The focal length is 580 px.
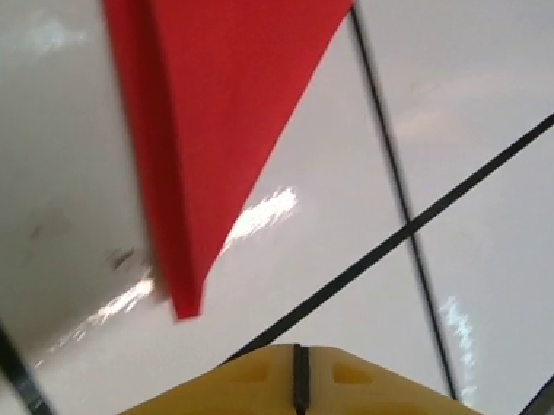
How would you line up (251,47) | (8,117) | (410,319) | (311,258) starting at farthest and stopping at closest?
(410,319), (311,258), (251,47), (8,117)

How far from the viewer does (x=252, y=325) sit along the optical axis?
13.7cm

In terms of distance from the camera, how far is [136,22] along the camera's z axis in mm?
107

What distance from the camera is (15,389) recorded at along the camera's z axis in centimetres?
10.9

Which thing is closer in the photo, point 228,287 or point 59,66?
point 59,66

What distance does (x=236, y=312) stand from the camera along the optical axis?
134 mm

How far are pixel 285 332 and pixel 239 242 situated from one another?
0.028 metres

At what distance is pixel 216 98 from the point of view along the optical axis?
0.119 m

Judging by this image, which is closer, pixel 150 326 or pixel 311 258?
pixel 150 326

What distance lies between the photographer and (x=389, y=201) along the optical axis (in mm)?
156

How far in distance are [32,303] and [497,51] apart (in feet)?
0.475

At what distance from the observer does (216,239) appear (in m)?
0.126

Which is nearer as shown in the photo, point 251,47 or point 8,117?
point 8,117

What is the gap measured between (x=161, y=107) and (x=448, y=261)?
0.341 ft

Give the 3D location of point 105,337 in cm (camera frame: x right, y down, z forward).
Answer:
(-3.4, 2.5, 11.7)

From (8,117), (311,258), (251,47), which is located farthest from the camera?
(311,258)

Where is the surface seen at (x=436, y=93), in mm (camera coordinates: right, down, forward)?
(45, -32, 159)

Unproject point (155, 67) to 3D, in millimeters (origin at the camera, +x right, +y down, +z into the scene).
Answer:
(-24, -27, 111)

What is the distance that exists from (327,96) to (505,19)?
0.074m

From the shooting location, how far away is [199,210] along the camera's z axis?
0.400 ft

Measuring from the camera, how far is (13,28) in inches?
3.78

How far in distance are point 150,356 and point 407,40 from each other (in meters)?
0.100
